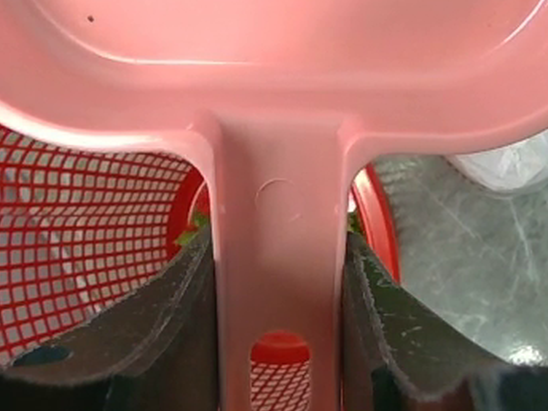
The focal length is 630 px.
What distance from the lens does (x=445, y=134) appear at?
0.12 meters

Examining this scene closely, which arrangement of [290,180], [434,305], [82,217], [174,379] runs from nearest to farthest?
[174,379]
[290,180]
[82,217]
[434,305]

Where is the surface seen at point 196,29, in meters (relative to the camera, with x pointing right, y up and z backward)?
(-0.017, 0.038, -0.134)

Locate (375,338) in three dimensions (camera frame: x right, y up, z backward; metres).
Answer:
(0.014, -0.018, -0.084)

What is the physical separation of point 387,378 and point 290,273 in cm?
6.2

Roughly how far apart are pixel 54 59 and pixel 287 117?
0.05 m

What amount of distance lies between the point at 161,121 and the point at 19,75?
31 mm

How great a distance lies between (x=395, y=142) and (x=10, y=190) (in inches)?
11.99

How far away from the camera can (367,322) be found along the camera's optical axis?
0.09 meters

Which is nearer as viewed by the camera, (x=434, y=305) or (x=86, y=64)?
(x=86, y=64)

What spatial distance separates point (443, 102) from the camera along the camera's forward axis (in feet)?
0.41

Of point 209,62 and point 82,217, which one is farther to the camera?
point 82,217

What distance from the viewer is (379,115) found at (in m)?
0.12

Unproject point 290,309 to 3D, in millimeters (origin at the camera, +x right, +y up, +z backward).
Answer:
(4, -21, -129)

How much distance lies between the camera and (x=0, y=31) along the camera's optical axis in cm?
12.8

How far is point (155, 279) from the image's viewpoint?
11.0 cm

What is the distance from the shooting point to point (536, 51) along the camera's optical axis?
12.5 cm

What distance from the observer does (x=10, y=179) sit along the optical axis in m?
0.36

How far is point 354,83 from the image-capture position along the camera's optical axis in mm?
133

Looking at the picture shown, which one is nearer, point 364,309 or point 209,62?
point 364,309

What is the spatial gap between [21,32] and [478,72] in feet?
0.32

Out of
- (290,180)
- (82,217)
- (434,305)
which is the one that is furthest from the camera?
(434,305)

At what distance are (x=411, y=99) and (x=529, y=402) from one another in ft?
0.33
